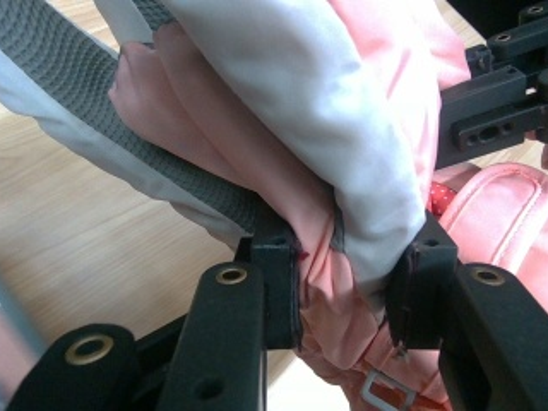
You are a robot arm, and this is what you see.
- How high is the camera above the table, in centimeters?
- 24.3 cm
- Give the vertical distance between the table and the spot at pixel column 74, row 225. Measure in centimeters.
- 0.0 cm
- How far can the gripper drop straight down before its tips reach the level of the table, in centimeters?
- 14.5 cm
